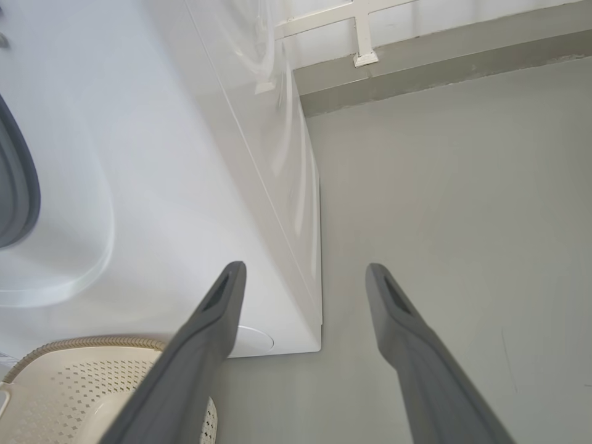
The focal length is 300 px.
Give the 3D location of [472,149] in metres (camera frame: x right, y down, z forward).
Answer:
(0.372, -0.152, 0.639)

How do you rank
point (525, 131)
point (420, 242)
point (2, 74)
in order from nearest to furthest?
point (2, 74), point (420, 242), point (525, 131)

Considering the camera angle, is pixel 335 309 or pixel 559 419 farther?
pixel 335 309

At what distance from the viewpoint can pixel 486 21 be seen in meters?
0.926

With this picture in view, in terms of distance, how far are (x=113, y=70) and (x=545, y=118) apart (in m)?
0.813

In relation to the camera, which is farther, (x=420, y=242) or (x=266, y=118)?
(x=420, y=242)

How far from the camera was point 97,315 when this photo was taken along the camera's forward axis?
0.351 m

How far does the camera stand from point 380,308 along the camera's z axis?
3.43 inches

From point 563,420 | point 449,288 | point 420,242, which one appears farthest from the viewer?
point 420,242

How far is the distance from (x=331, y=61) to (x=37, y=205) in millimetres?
948

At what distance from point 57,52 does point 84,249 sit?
19.5 cm

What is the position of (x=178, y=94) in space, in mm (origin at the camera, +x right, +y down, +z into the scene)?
(-64, -69, 165)

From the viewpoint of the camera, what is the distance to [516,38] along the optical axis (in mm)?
797

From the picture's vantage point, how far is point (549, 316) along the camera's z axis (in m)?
0.371

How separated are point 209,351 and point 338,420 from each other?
36.1 cm

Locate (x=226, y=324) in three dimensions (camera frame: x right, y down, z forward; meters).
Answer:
(-0.019, 0.028, 0.081)

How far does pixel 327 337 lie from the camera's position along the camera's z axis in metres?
0.437

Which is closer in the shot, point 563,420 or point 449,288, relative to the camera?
point 563,420

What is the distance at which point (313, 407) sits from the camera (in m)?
0.378

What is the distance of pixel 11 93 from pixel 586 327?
1.931 feet

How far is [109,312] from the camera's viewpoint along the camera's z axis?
34.5 cm

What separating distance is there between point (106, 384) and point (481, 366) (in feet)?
1.700

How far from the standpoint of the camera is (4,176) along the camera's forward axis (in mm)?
226
